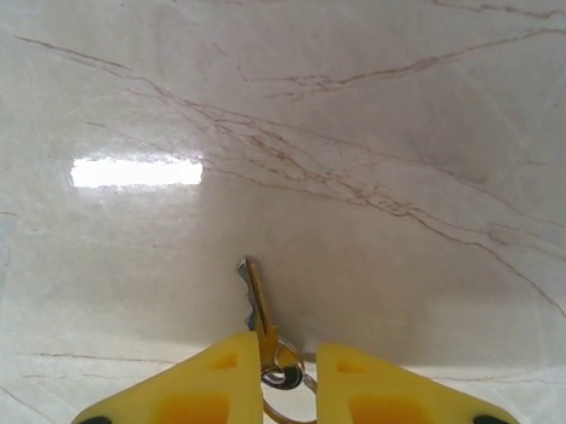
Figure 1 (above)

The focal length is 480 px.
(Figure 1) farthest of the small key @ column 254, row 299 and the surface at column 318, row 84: small key @ column 254, row 299
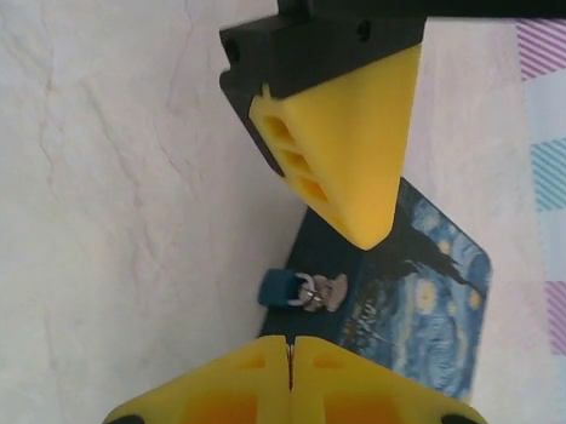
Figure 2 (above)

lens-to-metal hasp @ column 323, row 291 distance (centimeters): 28.5
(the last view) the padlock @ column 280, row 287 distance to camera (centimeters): 30.4
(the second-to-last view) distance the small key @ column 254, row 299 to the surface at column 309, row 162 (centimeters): 3.0
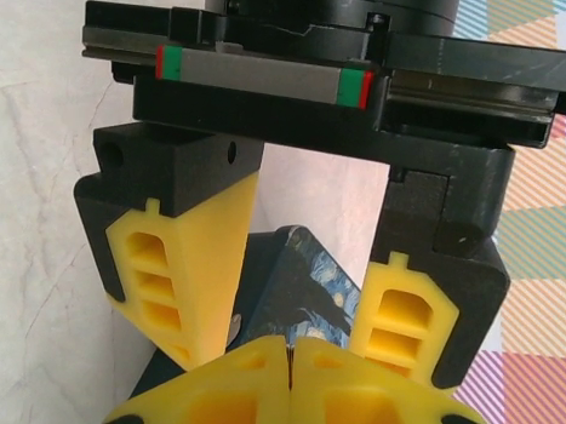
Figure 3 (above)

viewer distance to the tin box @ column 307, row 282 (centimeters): 32.1
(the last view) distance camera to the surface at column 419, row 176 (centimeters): 8.1
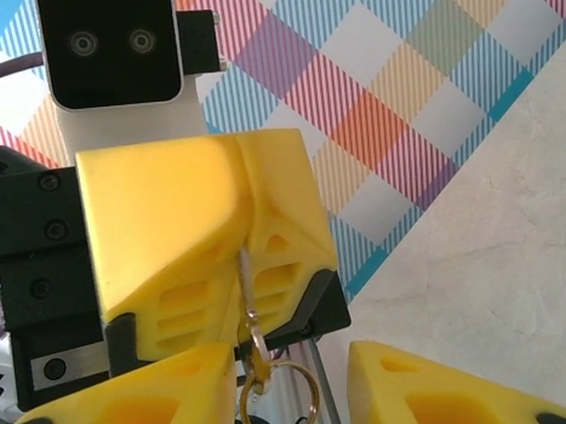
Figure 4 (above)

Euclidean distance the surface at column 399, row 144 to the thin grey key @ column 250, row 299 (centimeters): 65.8
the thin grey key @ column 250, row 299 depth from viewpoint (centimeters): 9.3
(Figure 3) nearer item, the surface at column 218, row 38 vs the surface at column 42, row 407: surface at column 218, row 38
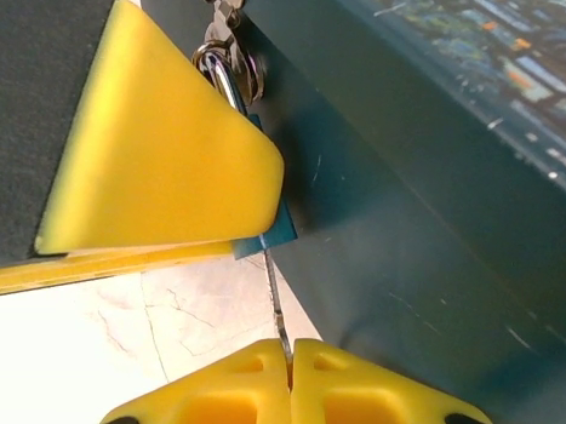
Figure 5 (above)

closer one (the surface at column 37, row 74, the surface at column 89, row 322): surface at column 37, row 74
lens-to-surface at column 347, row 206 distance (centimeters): 8.9
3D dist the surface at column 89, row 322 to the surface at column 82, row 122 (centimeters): 14.9
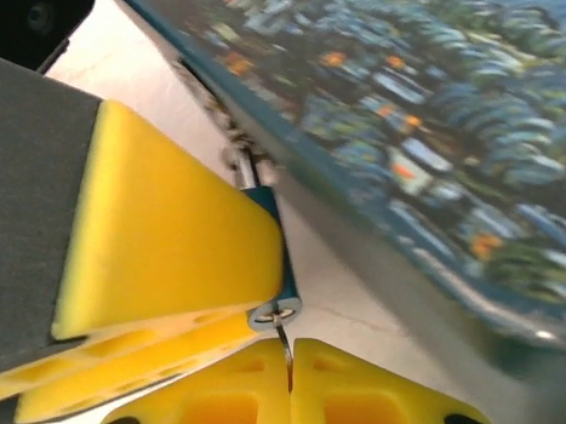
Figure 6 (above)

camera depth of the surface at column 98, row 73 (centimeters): 33.4
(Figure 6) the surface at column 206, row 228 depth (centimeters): 7.3
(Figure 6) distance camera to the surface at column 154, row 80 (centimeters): 28.8
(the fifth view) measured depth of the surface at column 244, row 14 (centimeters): 9.6
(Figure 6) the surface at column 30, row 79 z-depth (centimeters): 6.8
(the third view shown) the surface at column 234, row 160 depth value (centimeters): 13.1
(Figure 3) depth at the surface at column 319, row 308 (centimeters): 32.7
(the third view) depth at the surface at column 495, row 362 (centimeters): 58.7
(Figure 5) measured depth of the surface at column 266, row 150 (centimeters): 9.0
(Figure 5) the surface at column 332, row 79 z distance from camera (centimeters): 7.0
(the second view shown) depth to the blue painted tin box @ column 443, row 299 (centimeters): 31.5
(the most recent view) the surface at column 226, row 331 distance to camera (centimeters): 10.6
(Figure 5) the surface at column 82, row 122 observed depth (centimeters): 6.1
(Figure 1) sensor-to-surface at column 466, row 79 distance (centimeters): 6.8
